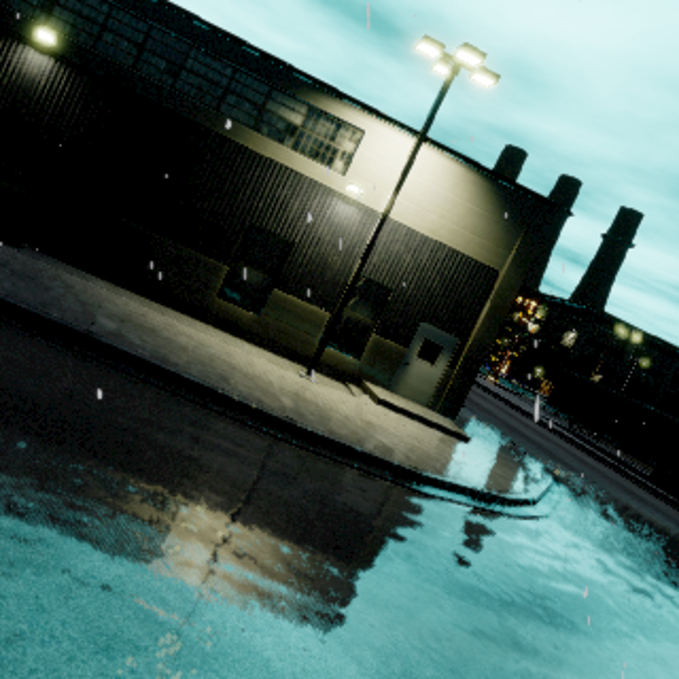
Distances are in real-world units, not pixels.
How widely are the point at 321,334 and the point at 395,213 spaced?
443cm

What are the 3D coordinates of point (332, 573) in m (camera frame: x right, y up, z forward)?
(-0.13, -2.67, 8.12)

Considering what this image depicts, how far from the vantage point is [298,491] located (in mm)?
10272

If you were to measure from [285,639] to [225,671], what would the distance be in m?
0.96

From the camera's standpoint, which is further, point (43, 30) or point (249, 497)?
point (43, 30)

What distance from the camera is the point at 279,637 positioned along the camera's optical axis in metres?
6.26

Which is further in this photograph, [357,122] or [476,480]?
[357,122]

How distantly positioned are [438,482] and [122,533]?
9010mm

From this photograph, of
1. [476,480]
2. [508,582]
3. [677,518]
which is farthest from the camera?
[677,518]

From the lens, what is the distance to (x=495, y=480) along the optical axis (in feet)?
57.0

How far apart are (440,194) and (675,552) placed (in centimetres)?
1271

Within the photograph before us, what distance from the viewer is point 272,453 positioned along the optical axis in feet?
37.6

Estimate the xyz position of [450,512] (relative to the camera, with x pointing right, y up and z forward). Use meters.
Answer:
(2.07, -3.26, 13.57)

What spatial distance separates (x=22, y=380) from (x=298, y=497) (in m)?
4.18

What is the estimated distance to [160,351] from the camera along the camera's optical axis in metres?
13.2

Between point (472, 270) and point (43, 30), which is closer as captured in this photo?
point (43, 30)

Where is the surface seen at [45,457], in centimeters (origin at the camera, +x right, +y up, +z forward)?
(-319, -125, 721)

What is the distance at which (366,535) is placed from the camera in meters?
9.91

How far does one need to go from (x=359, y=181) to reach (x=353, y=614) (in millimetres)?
15327

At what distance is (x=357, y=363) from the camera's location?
2176cm

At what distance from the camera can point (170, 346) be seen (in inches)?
553

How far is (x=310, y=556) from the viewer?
27.1ft

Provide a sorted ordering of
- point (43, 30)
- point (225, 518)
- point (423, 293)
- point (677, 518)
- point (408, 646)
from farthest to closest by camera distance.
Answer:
1. point (677, 518)
2. point (423, 293)
3. point (43, 30)
4. point (225, 518)
5. point (408, 646)
